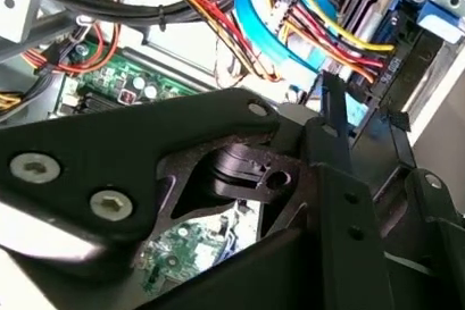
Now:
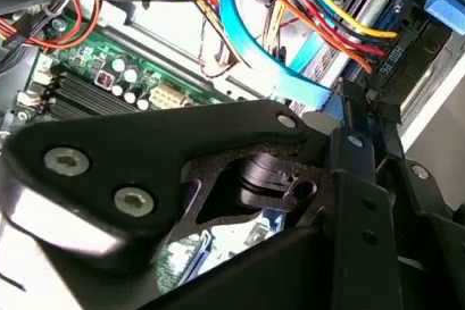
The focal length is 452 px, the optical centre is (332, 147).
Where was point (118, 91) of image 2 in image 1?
hidden
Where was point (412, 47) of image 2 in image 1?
[408, 57]
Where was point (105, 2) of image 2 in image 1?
[123, 26]
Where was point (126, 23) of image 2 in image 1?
[143, 43]
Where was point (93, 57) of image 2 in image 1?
[115, 77]
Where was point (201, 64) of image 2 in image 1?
[216, 76]
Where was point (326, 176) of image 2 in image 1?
moved
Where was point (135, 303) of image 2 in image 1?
on the gripper
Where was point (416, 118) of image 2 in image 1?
[418, 118]
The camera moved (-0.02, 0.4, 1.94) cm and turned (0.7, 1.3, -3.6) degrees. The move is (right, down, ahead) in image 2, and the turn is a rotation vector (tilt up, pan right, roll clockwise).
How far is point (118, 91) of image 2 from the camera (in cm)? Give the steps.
Match in image 1: hidden, so can't triangulate
Depth by eye ≈ 29.9 cm
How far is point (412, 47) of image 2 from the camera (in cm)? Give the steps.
Match in image 1: (408, 57)
Lens distortion: small
Without the rotation = (408, 57) rotated by (-0.7, -1.3, 3.6) degrees = (403, 68)
Parallax in y = 68 − 47 = 21 px
Pixels from centre = 68 − 147 = -79 px
Depth = (focal length × move down − pixels from centre × move ahead) / parallax = (452 × 0.4 − (-79) × 1.94) / 21 = (180.8 − (-153.26)) / 21 = 334.06 / 21 = 15.9 cm
